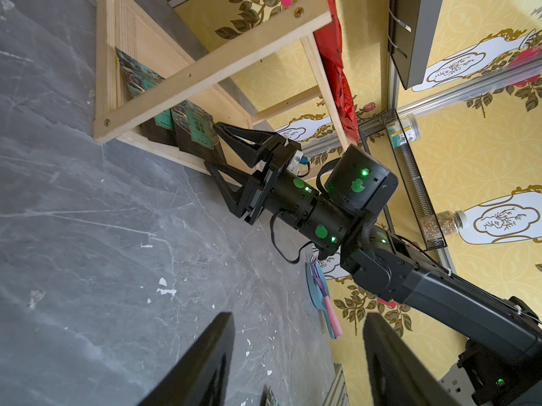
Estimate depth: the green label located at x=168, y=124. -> 265 millimeters
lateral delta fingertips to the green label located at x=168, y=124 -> Left by 148 millimeters
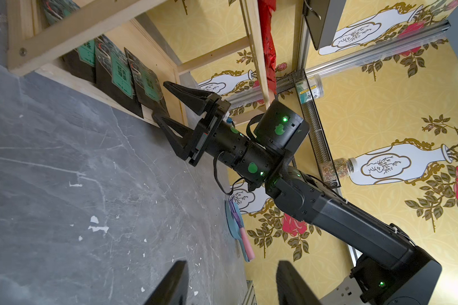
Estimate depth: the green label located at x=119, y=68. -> 257 millimeters
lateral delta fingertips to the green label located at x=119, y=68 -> Left by 149 millimeters
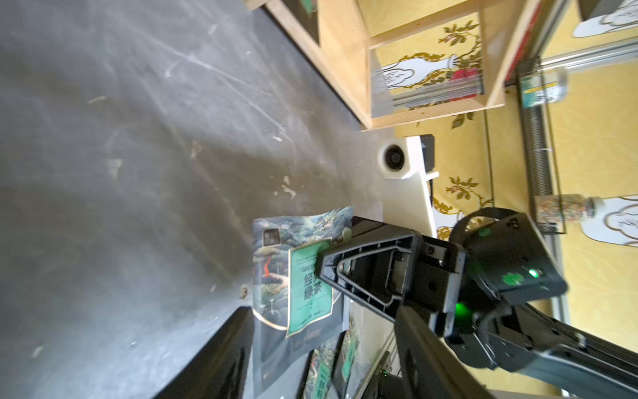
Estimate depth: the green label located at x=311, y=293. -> 140 millimeters
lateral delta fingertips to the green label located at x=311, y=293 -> Left by 6 millimeters
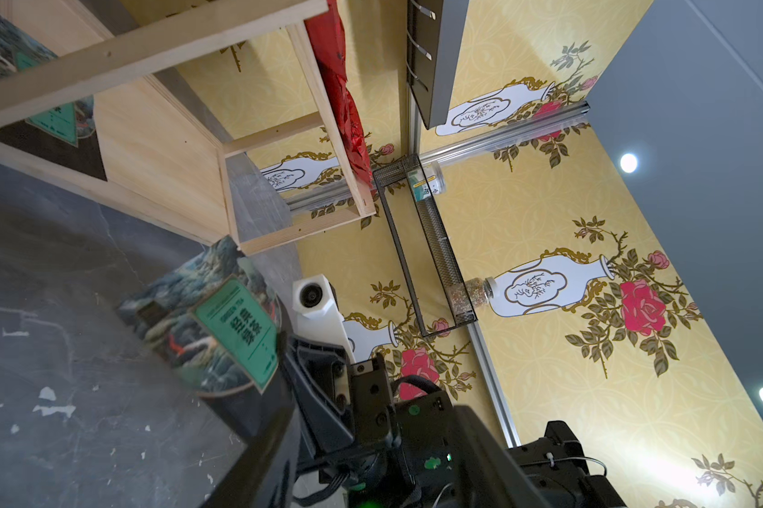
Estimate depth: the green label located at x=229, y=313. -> 149 millimeters
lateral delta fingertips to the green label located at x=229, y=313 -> Left by 69 millimeters
